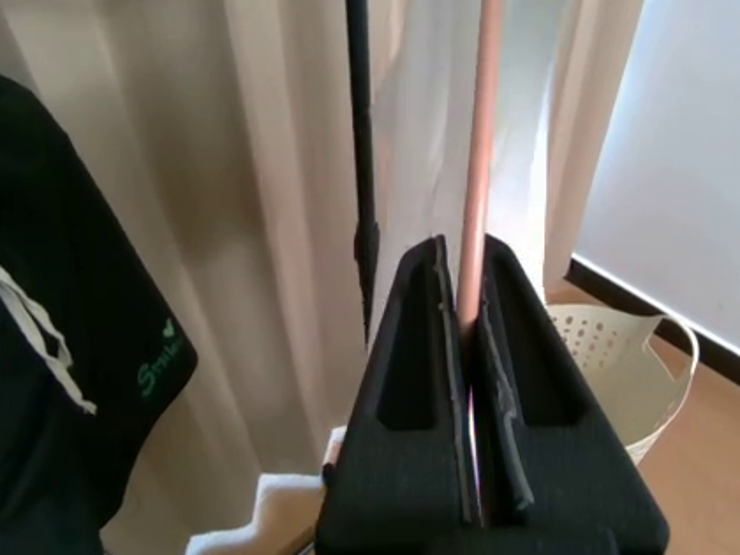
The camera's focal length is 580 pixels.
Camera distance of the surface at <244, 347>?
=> ~99.4cm
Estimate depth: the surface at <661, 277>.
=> ~157.4cm
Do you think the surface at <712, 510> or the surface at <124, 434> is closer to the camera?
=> The surface at <124, 434>
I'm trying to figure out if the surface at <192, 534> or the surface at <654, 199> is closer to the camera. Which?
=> The surface at <192, 534>
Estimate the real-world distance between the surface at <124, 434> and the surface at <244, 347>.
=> ~32.7cm
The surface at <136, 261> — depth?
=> ~67.4cm
